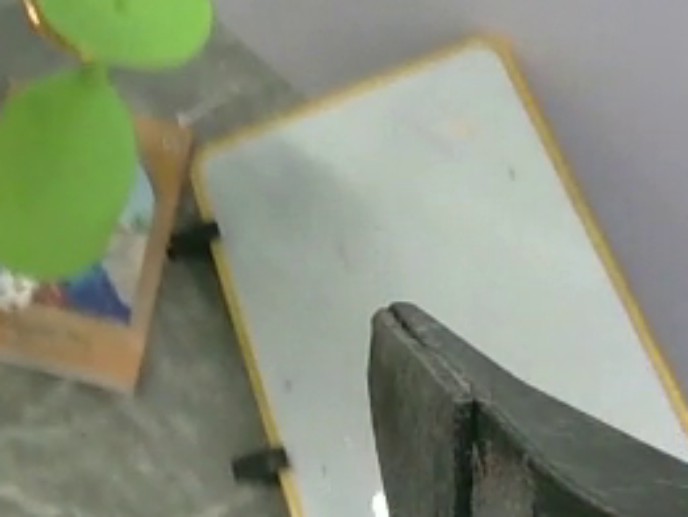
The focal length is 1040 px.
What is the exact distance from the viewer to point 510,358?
1.904 ft

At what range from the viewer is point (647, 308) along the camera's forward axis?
2.288 feet

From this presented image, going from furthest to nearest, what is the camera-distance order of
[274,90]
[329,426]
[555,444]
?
[274,90], [329,426], [555,444]

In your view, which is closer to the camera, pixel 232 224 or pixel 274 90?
pixel 232 224

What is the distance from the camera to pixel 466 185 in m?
0.618

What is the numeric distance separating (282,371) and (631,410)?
7.37 inches

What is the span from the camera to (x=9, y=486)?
0.543 metres

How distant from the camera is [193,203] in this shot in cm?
67.1

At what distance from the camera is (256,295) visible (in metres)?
0.621

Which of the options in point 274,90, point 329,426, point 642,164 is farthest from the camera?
point 274,90

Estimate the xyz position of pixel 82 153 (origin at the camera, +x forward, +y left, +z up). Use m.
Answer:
(0.453, 0.118, 0.047)

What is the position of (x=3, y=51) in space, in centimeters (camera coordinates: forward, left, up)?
(68.4, 23.5, 14.3)

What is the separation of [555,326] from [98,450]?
0.851 ft

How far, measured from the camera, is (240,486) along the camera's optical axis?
0.594 m

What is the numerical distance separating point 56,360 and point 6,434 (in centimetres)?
5.0

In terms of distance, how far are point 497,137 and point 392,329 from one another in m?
0.497

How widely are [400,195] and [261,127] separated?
0.340 ft

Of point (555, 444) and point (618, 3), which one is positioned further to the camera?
point (618, 3)

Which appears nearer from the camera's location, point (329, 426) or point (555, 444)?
point (555, 444)

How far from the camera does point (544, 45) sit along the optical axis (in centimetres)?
63.0

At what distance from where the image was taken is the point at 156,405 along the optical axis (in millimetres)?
599

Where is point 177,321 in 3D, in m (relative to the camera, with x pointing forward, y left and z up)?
(0.632, 0.103, -0.038)

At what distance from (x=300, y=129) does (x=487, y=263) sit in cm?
14.5
